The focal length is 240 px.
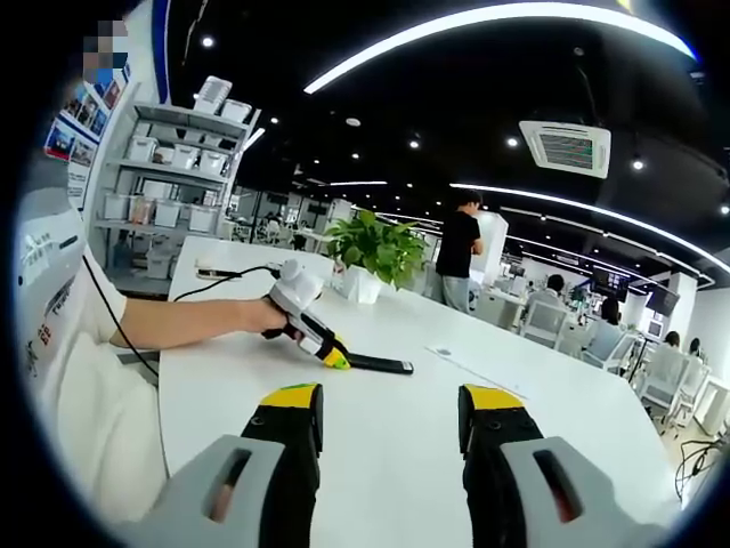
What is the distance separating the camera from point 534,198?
411.0cm

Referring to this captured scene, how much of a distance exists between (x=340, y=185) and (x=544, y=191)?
4.57 metres

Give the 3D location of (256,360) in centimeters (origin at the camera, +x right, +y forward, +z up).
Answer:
(-20.8, 33.3, -12.9)

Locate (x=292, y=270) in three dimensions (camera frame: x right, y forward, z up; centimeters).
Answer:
(-14.1, 34.9, 1.5)

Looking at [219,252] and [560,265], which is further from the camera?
[560,265]

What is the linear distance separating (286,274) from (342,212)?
5.17 meters

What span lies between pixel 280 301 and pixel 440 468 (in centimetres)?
32.7

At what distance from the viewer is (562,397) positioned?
41.7 centimetres

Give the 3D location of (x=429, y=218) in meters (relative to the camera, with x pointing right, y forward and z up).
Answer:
(1.005, 5.207, 1.377)

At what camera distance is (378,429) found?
0.875 ft

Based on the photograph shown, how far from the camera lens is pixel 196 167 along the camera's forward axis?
1651mm

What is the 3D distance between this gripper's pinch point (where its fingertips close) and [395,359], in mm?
381

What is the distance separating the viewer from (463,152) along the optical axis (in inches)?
131.39

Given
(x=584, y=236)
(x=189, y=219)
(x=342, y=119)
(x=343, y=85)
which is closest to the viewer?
(x=189, y=219)

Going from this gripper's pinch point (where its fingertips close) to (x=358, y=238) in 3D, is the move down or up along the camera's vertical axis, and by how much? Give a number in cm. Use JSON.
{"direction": "up", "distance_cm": 19.8}

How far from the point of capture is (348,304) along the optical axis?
82.0 cm

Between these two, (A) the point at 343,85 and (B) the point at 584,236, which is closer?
(A) the point at 343,85

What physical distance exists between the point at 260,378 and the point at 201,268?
591mm

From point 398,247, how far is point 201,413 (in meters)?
0.72

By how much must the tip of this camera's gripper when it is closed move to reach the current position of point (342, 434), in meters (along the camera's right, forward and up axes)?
(-0.061, 0.114, -0.129)

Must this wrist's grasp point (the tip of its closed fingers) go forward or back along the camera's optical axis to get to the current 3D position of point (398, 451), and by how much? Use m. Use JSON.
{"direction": "forward", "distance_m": 0.105}

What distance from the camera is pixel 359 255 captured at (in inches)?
30.03

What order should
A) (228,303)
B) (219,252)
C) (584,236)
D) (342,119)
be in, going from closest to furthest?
(228,303) → (219,252) → (342,119) → (584,236)

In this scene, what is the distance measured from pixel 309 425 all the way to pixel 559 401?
59.5 centimetres

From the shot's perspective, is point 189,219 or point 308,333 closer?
point 308,333

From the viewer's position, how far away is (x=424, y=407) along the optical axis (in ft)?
1.12

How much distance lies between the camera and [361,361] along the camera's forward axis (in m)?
0.42
